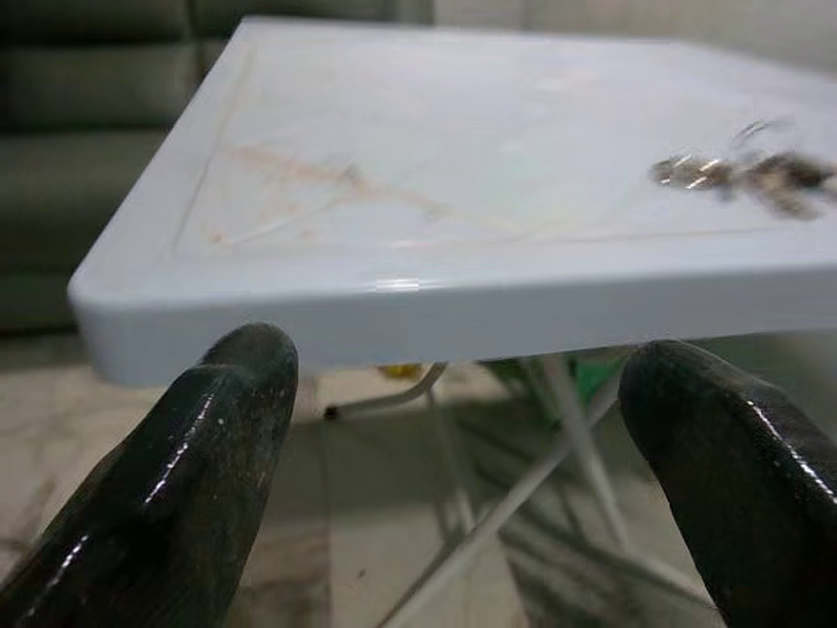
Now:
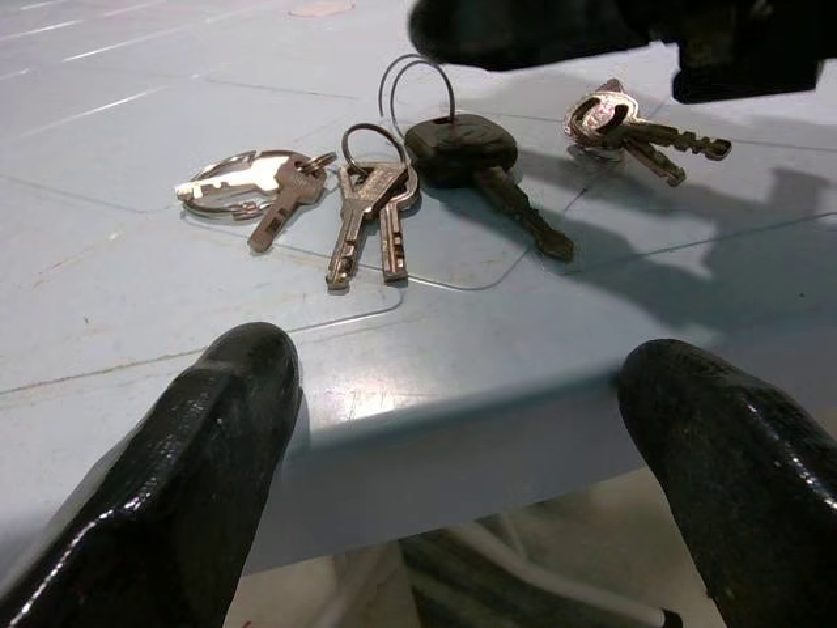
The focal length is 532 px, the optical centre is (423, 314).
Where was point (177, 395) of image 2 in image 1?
on the gripper
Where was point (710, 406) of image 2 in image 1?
on the gripper
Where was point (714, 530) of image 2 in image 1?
on the gripper
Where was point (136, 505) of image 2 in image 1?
on the gripper
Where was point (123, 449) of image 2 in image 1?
on the gripper
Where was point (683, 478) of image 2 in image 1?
on the gripper
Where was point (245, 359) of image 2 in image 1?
on the gripper
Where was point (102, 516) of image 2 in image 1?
on the gripper
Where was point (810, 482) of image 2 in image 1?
on the gripper
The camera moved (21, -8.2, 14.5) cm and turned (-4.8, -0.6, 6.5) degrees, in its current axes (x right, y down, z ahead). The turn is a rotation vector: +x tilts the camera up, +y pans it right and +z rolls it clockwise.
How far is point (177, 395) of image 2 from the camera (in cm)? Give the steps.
In image 1: it moves with the camera, so can't triangulate
Depth ≈ 7.0 cm
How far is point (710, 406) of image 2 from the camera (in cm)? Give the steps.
In image 1: it moves with the camera, so can't triangulate
Depth ≈ 7.5 cm
